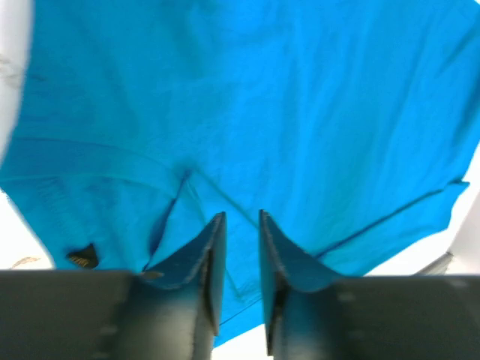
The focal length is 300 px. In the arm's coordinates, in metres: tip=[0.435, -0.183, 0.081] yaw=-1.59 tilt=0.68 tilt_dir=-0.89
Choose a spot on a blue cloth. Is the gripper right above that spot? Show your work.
Blue cloth: pixel (327, 115)
Spot straight below the gripper: (191, 171)
Offset right in the picture ~ 0.128 m
Offset up in the picture ~ 0.020 m
Picture right, in the arm's axes = (cos(yaw), sin(yaw)) = (cos(-1.59), sin(-1.59)) = (-0.019, -1.000)
Picture up, in the arm's axes = (-sin(yaw), cos(yaw)) = (1.000, -0.019)
Move = offset right * picture right + offset up * picture up = 0.128 * (-0.019, -1.000) + 0.020 * (1.000, -0.019) = (0.018, -0.128) m
Target = tip + move = (0.435, -0.183) + (0.018, -0.128) = (0.453, -0.311) m
Distance to move = sqrt(0.018**2 + (-0.128)**2) = 0.129 m
Lined up (within 0.02 m)? 0.129 >= 0.02, so no
